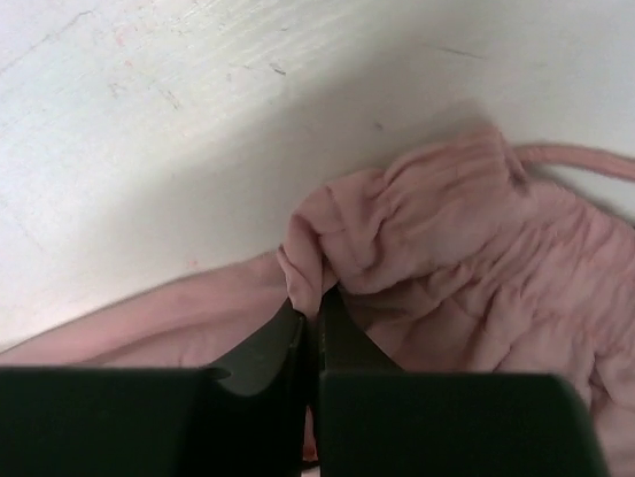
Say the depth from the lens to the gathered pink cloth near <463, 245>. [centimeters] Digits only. 12.3
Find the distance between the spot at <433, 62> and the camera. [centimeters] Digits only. 10.3
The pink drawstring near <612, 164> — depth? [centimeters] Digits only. 11.8
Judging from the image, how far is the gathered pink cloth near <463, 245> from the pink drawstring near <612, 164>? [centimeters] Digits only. 4.6
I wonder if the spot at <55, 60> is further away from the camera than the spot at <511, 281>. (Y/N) N
